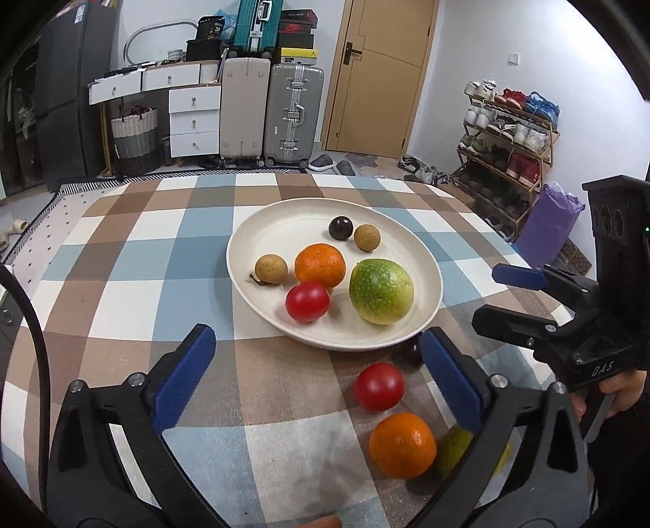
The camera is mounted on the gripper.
Q1. How far away from the viewer does the spot at x=140, y=207 sit, in meters? Reply in plain English.
A1. The estimated depth of the spot at x=140, y=207 from the camera is 0.306 m.

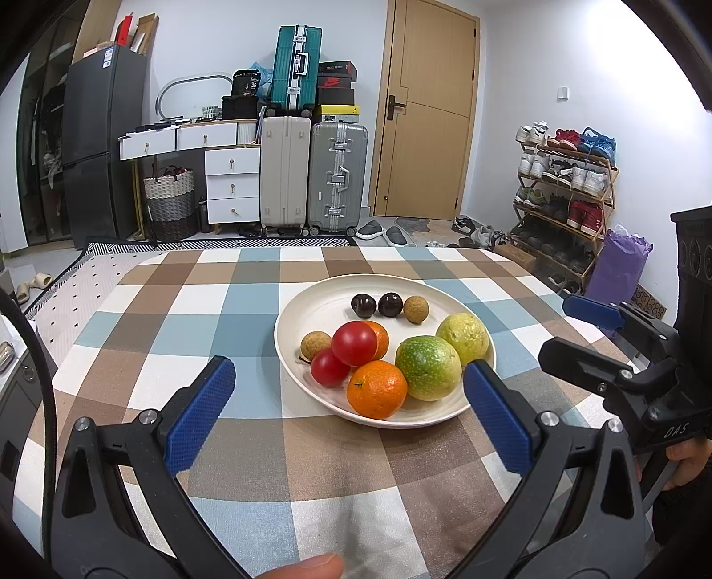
Q2. How far away from the viewer does the spot at x=325, y=203 sit, in meters? Reply in plain English.
A2. The estimated depth of the spot at x=325, y=203 from the camera is 1.816 m.

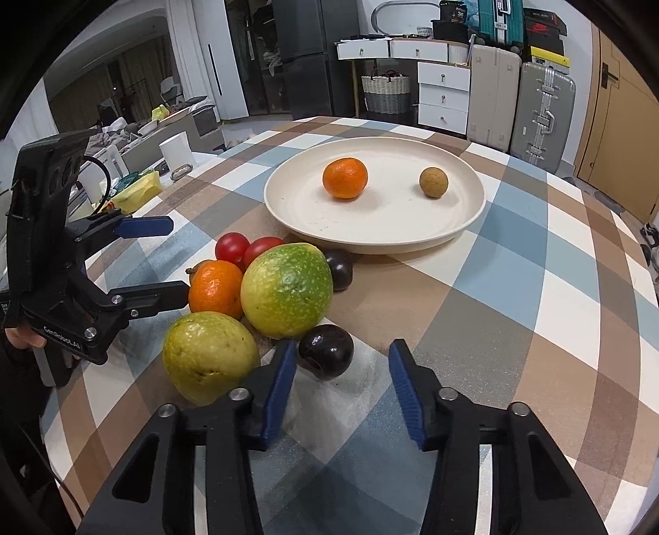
Q3. How far away from the viewer does the spot at x=473, y=183 sit, in meters? Reply in plain English.
A3. The estimated depth of the spot at x=473, y=183 from the camera is 0.198 m.

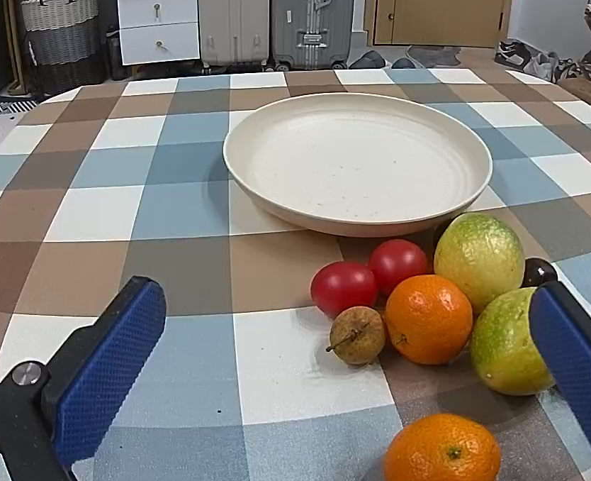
Q4. How far away from the viewer does the spot at x=543, y=28 sit, in meters? Reply in plain English.
A4. The estimated depth of the spot at x=543, y=28 from the camera is 2.130 m.

